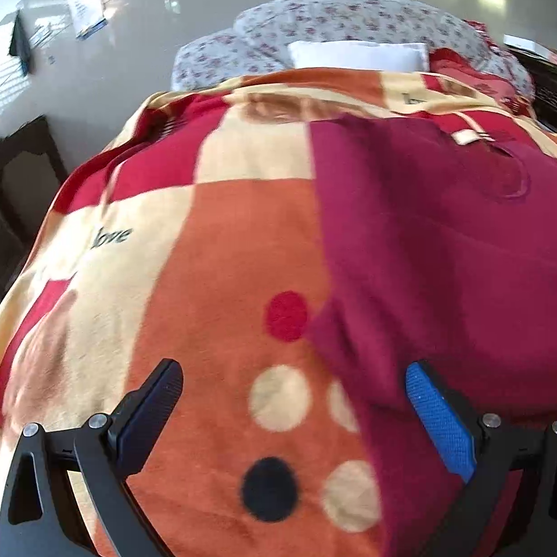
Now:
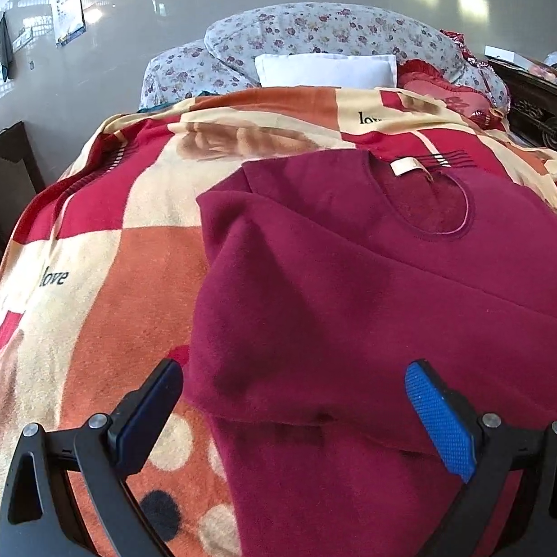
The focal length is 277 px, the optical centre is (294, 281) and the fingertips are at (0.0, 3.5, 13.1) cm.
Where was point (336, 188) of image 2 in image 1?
[415, 149]
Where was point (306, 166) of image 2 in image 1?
[390, 129]
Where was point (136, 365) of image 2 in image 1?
[230, 316]
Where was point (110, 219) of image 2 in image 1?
[178, 176]
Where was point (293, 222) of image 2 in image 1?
[384, 175]
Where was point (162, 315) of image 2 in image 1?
[256, 263]
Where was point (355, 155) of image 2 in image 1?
[423, 123]
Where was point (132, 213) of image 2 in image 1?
[205, 169]
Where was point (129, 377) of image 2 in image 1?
[221, 330]
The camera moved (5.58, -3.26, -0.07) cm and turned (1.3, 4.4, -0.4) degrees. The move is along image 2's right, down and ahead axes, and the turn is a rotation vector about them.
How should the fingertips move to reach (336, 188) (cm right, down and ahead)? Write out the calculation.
In image 1: (415, 149)
Lens distortion: too large to triangulate
Depth ≈ 21.2 cm
Right of the camera ≈ 3.3 cm
Down from the camera ≈ -7.4 cm
From the fingertips = (right, down, depth) - fingertips = (3.3, -7.4, 21.2) - (0.0, 3.5, 13.1) = (3.3, -10.9, 8.1) cm
Between the fingers? no
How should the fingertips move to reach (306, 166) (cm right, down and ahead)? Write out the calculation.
In image 1: (390, 129)
Lens distortion: too large to triangulate
Depth ≈ 21.6 cm
Right of the camera ≈ 1.0 cm
Down from the camera ≈ -9.5 cm
From the fingertips = (right, down, depth) - fingertips = (1.0, -9.5, 21.6) - (0.0, 3.5, 13.1) = (1.0, -13.0, 8.5) cm
Between the fingers? no
